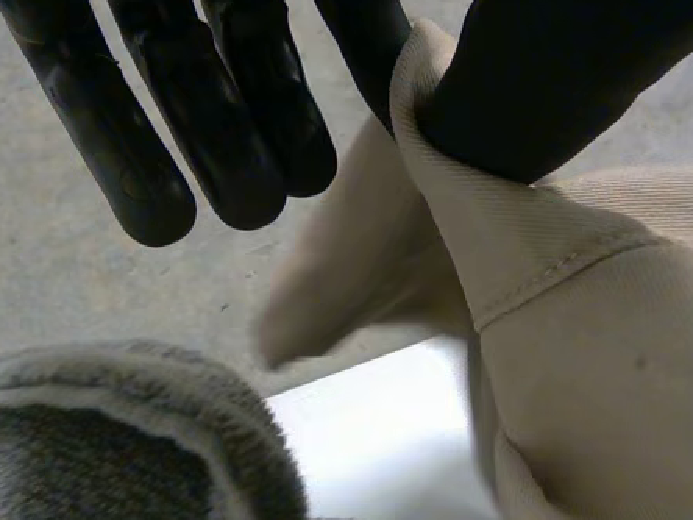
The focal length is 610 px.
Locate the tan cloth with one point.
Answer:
[650, 369]

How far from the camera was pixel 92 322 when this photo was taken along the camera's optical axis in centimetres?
56.1

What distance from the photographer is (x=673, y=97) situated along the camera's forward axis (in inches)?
27.31

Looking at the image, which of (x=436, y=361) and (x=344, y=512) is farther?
(x=436, y=361)

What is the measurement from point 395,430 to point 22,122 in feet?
1.350

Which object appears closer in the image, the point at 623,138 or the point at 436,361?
the point at 436,361

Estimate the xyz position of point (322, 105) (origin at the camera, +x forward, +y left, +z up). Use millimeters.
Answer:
(592, 24, 151)

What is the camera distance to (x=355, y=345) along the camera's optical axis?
0.630 metres

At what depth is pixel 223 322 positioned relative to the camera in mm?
593

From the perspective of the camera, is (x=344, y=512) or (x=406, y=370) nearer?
(x=344, y=512)

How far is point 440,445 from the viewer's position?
434 millimetres

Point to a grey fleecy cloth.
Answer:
(55, 478)

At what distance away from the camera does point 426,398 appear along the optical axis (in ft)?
1.686

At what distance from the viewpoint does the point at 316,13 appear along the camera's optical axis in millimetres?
576

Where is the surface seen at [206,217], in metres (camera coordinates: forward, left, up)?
(0.576, 0.133, 0.040)

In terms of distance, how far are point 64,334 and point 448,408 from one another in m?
0.349

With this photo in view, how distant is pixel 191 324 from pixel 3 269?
6.84 inches

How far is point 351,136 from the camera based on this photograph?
1.982 ft

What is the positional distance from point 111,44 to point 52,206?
6.13 inches
